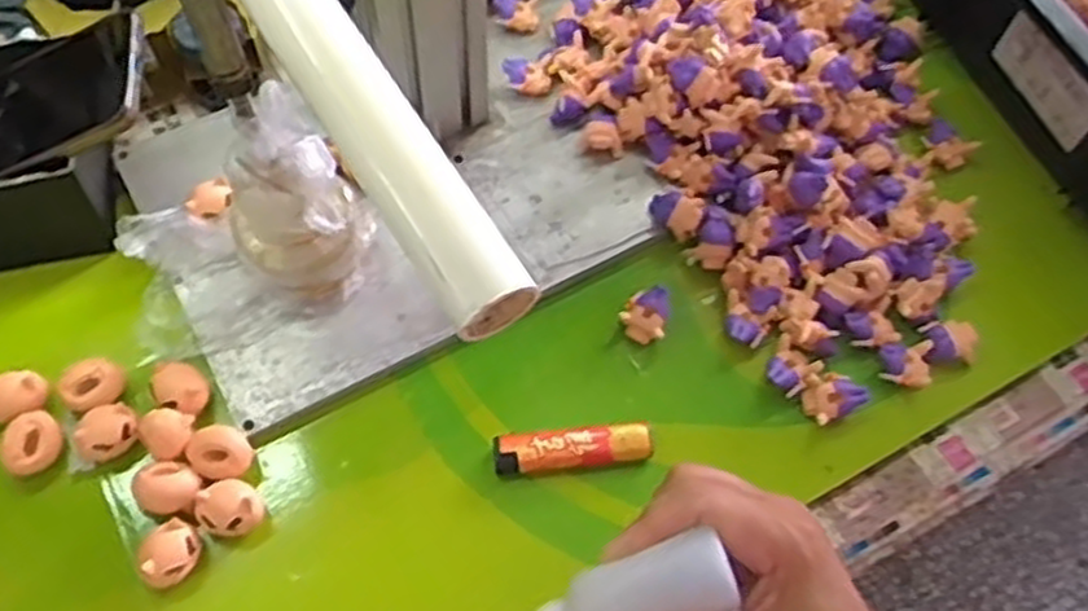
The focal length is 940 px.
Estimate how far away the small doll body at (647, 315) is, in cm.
52.5
